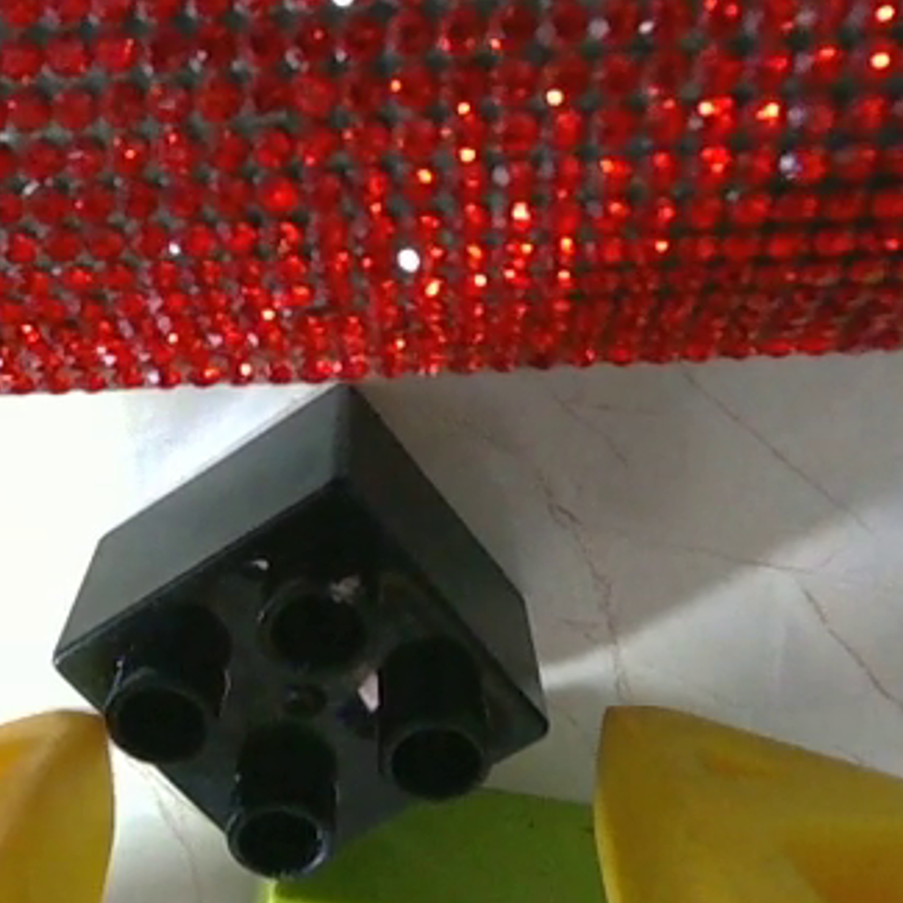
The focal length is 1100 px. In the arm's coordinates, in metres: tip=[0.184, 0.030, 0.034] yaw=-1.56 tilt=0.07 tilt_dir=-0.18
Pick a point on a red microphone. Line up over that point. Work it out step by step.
Red microphone: pixel (287, 31)
Where the gripper would land: (351, 758)
Offset right in the image ≈ -0.003 m
Offset up in the image ≈ 0.063 m
Image right, in the arm's axes = (cos(yaw), sin(yaw)) = (cos(-1.56), sin(-1.56)) = (0.011, -1.000)
Image up, in the arm's axes = (-sin(yaw), cos(yaw)) = (1.000, 0.011)
Move = offset right × image right + offset up × image up = -0.003 × (0.011, -1.000) + 0.063 × (1.000, 0.011) = (0.063, 0.004) m
Goal = tip + move = (0.184, 0.030) + (0.063, 0.004) = (0.247, 0.034) m
Length of the move = √(0.063² + 0.004²) = 0.063 m
Lined up before the move (within 0.02 m)? 0.063 ≥ 0.02, so no
